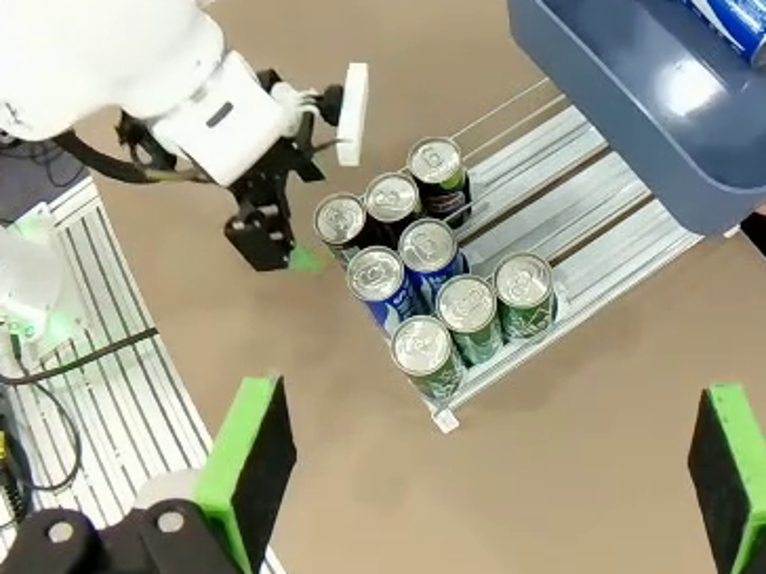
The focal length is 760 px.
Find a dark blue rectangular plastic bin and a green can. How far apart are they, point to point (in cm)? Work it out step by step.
Dark blue rectangular plastic bin: pixel (716, 129), depth ≈ 59.5 cm
Green can: pixel (525, 280), depth ≈ 64.5 cm
Gap across the image ≈ 20.0 cm
Depth gap = 64.5 - 59.5 = 5.0 cm
Distance = sqrt(gap across the image^2 + depth gap^2) = sqrt(20.0^2 + 5.0^2) = 20.6 cm
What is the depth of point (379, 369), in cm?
76.5
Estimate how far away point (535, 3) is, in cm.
56.0
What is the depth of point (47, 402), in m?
0.91
